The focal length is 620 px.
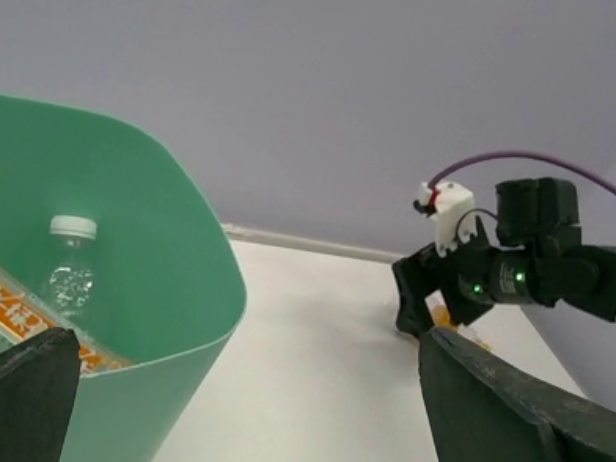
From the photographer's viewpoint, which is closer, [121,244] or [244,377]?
[121,244]

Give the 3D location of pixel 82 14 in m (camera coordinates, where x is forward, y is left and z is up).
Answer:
(0.621, 0.229, 0.218)

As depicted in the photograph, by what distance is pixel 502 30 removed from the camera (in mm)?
790

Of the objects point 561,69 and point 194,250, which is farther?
point 561,69

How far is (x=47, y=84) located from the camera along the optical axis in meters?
0.654

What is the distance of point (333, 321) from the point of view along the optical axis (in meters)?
0.769

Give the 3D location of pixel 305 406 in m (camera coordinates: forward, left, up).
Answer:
(0.633, 0.003, -0.183)

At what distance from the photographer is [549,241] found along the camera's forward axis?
0.572m

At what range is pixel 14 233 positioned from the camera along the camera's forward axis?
16.27 inches

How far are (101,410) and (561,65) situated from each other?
2.591 ft

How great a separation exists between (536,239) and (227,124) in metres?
0.382

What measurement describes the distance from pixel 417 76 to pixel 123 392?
63.4 cm

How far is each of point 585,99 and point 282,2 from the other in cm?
48.3

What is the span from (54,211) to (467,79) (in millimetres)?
585

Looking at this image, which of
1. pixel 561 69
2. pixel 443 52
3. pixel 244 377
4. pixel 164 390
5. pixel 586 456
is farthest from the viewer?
pixel 561 69

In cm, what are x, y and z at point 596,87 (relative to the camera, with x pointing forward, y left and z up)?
(89.8, -40.4, 20.1)

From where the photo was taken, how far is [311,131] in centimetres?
80.2

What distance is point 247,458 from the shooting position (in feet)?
1.805

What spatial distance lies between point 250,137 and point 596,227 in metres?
0.594

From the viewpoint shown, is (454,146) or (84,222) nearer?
(84,222)

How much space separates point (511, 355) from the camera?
35.12 inches

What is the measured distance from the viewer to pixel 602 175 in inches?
39.88

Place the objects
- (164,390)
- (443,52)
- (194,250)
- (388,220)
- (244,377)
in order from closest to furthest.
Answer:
(164,390)
(194,250)
(244,377)
(443,52)
(388,220)
